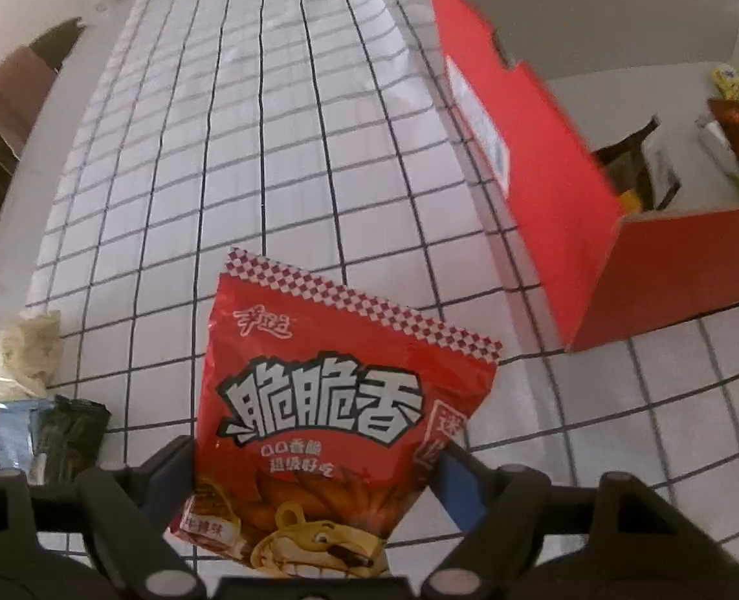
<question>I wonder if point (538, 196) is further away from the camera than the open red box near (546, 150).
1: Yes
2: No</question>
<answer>1</answer>
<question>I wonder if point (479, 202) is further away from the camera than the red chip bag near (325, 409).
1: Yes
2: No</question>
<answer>1</answer>
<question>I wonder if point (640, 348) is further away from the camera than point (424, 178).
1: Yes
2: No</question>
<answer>2</answer>
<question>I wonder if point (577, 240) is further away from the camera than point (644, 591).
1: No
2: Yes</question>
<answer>2</answer>
